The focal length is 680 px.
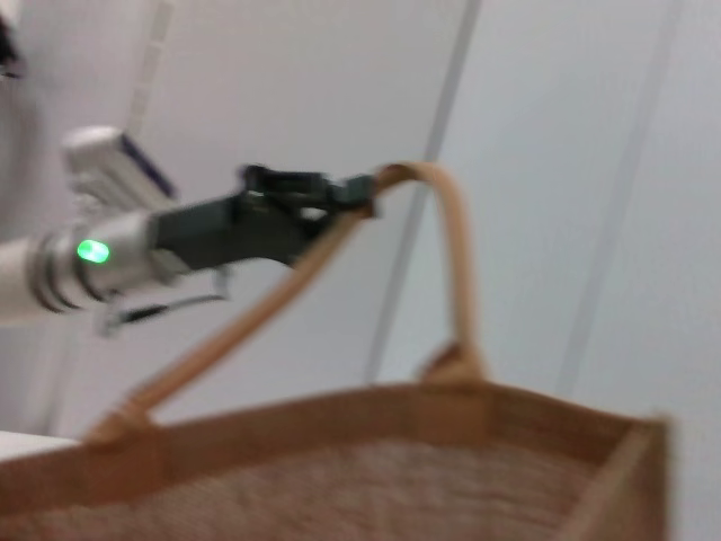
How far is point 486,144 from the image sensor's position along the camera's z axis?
77.9 centimetres

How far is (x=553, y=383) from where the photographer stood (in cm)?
61.9

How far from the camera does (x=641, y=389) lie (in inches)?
21.02

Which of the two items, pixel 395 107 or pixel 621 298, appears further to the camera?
pixel 395 107

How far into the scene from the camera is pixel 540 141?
27.58 inches

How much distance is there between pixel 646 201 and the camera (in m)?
0.568

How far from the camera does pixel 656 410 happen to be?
1.709ft

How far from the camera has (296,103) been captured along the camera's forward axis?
2.730ft

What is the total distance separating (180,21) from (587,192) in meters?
0.511

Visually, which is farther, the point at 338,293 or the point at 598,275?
the point at 338,293

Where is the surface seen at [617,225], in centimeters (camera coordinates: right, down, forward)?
(21.5, -4.0, 59.1)

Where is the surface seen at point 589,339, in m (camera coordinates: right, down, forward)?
(0.192, 0.059, 0.593)

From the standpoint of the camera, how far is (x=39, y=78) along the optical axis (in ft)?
2.647

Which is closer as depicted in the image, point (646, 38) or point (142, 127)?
point (646, 38)

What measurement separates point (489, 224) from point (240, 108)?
331mm

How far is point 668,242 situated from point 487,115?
30.5cm

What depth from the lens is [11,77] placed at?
31.58 inches

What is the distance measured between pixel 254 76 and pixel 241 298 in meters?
0.269

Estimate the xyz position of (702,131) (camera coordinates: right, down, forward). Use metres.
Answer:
(0.257, -0.108, 0.529)

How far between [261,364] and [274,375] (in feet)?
0.071

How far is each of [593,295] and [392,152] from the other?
0.342 metres
